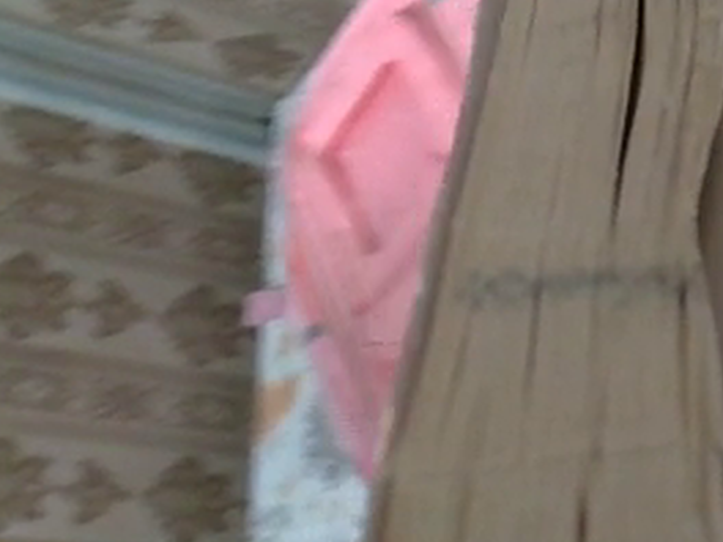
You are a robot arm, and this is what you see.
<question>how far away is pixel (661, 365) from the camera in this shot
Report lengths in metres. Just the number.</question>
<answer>0.052</answer>
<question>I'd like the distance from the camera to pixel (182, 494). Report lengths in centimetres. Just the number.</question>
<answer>84.2</answer>
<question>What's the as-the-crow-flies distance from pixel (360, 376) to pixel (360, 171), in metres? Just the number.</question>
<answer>0.112</answer>
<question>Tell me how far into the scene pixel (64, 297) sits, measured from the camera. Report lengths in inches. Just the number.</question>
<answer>33.5</answer>
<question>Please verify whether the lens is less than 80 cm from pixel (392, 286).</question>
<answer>yes</answer>
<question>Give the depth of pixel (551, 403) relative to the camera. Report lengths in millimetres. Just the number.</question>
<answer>52</answer>
